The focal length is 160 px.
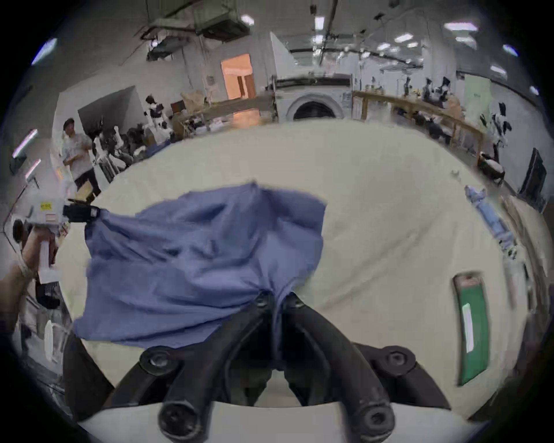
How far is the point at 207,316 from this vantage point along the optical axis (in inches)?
4.82

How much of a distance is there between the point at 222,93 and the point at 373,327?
22.973ft

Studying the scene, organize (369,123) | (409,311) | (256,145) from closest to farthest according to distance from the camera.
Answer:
(409,311) < (256,145) < (369,123)

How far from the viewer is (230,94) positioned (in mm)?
4738

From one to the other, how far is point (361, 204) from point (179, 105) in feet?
18.980

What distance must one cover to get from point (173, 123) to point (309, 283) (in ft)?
16.129

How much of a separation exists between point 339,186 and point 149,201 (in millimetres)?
495

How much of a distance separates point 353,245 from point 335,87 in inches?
48.59

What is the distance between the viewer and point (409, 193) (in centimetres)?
25.7

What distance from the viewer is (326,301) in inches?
6.32

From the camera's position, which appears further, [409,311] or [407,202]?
[407,202]

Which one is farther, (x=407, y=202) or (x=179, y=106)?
(x=179, y=106)

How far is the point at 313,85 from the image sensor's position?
2.927 ft

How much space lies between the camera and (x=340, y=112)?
1010 mm

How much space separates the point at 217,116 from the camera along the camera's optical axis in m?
1.298

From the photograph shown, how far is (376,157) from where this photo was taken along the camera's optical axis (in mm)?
373

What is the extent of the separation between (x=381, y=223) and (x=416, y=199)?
0.127 metres

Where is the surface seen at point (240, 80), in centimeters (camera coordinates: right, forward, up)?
(-131.2, 432.1, 505.0)

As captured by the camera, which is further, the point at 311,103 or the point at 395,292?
the point at 311,103

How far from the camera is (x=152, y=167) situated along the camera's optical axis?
63.7 cm

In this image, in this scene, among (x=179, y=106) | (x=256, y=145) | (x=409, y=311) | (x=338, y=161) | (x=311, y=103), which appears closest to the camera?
(x=409, y=311)

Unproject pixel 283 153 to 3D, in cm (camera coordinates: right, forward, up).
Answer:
(1.8, 44.3, 19.6)

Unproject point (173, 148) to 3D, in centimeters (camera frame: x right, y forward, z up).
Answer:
(-65.6, 84.1, 46.3)
